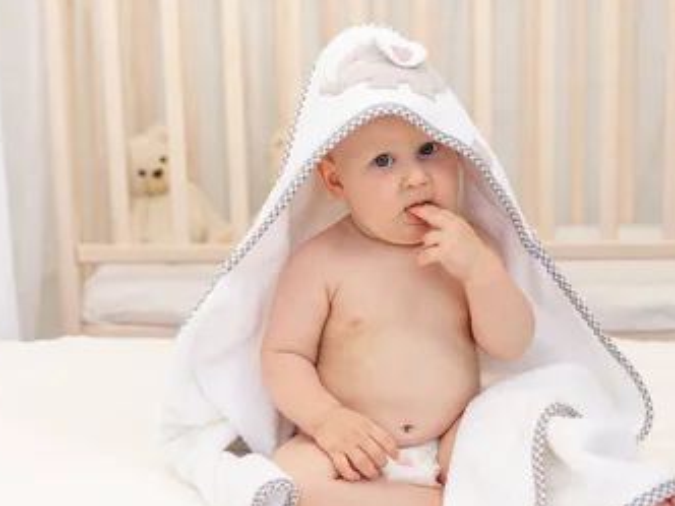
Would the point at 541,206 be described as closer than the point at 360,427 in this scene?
No

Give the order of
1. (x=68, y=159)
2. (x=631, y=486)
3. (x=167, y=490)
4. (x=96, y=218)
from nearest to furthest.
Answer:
(x=631, y=486) < (x=167, y=490) < (x=68, y=159) < (x=96, y=218)

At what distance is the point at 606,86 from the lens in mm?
2090

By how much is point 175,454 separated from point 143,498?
8cm

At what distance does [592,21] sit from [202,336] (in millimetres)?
2376

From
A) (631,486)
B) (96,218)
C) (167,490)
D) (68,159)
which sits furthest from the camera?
(96,218)

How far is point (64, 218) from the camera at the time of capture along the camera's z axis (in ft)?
6.88

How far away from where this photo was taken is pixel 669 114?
2.07 m

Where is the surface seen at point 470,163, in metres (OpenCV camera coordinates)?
(0.12, -0.08, 1.09)

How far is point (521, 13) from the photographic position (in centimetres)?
296

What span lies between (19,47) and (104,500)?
4.14ft

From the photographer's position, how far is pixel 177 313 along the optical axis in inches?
82.8

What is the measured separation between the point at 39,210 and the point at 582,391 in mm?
1286

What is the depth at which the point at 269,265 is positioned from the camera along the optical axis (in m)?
1.15

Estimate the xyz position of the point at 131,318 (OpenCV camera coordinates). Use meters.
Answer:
(-0.36, 0.11, 2.12)

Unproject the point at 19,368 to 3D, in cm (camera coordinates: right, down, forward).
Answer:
(-36, 13, 139)

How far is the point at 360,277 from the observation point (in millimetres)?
1071

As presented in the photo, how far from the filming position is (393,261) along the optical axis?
1079mm

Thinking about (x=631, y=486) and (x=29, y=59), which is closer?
(x=631, y=486)

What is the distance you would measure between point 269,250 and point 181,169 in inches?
39.4

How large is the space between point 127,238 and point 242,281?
1047 millimetres

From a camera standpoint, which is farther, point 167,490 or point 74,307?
point 74,307

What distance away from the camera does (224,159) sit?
112 inches
